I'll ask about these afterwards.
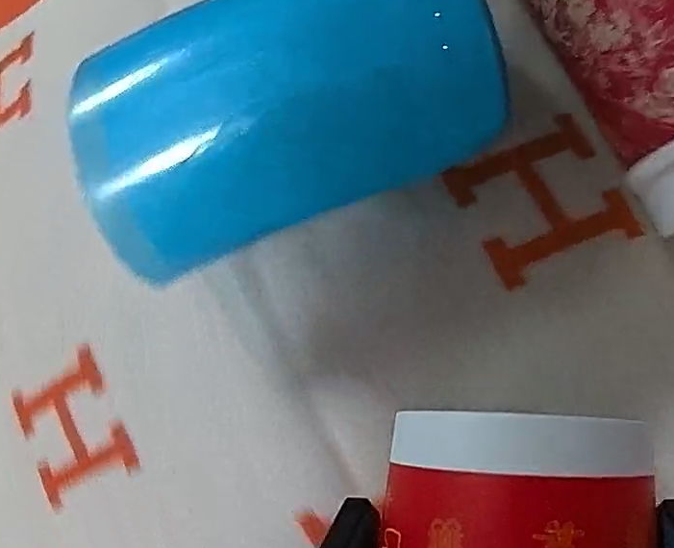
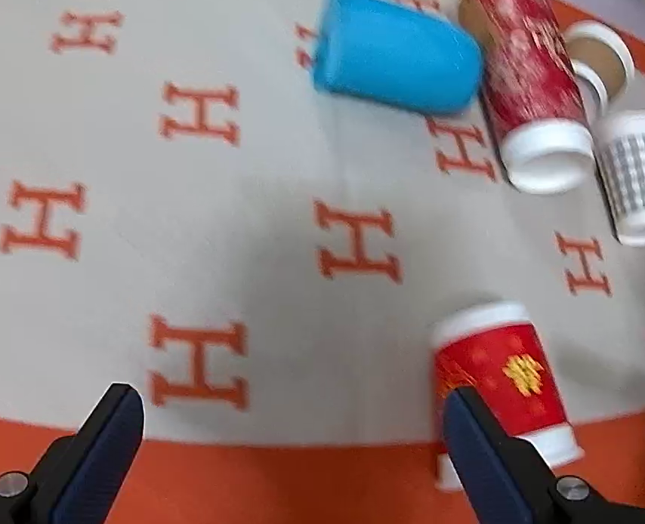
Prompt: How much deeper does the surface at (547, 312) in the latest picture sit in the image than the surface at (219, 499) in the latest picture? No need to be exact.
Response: Around 8 cm

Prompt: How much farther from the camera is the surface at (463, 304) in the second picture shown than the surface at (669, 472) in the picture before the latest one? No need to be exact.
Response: 12 cm

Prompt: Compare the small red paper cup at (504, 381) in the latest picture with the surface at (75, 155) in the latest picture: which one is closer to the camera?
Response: The small red paper cup at (504, 381) in the latest picture

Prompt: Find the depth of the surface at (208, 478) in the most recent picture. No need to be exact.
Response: Around 20 cm

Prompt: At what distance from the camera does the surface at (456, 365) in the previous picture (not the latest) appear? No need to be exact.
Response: Around 16 cm

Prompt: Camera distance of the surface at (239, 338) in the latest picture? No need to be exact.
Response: Around 22 cm

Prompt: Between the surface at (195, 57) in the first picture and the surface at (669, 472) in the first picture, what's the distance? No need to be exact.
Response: Around 17 cm

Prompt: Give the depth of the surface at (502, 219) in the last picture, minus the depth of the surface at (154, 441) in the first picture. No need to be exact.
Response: 11 cm

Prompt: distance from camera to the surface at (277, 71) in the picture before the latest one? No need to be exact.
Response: Around 13 cm

